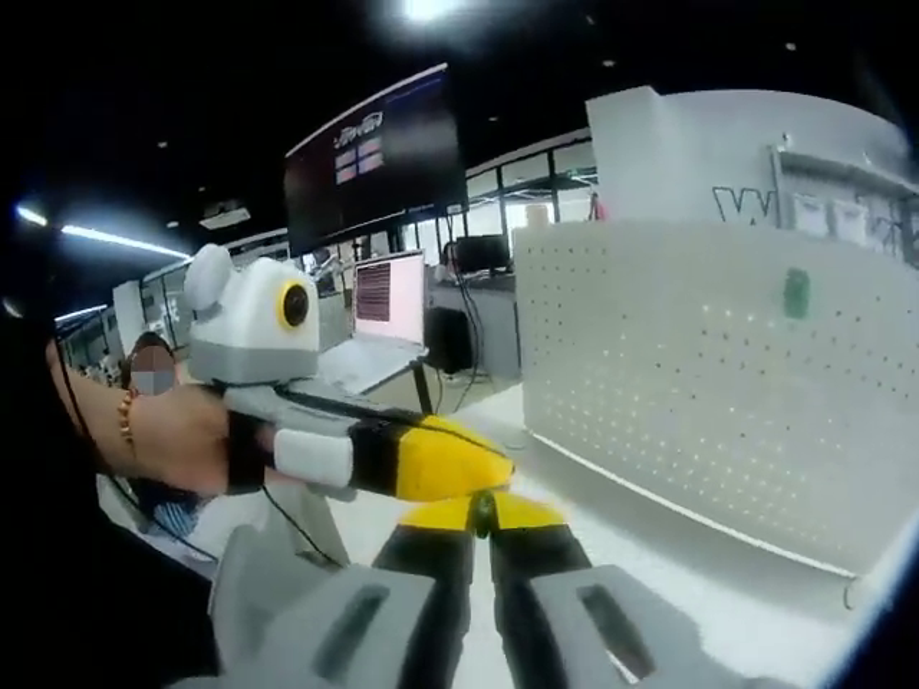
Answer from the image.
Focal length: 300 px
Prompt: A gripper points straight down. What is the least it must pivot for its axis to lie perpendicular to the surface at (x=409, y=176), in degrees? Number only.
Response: 89

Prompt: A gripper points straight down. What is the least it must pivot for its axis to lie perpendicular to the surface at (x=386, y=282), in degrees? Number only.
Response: 78

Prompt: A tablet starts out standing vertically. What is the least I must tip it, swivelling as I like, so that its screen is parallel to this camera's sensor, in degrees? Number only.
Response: 18

